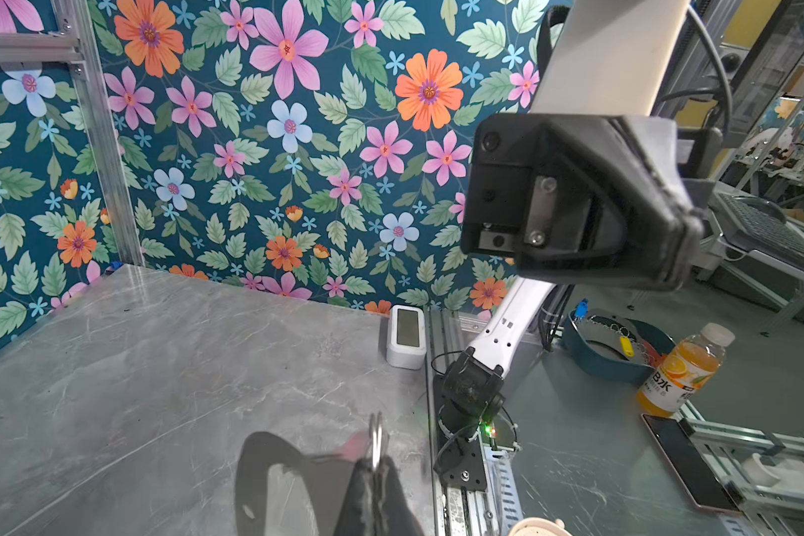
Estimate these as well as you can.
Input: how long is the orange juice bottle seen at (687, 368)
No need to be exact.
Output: 20 cm.
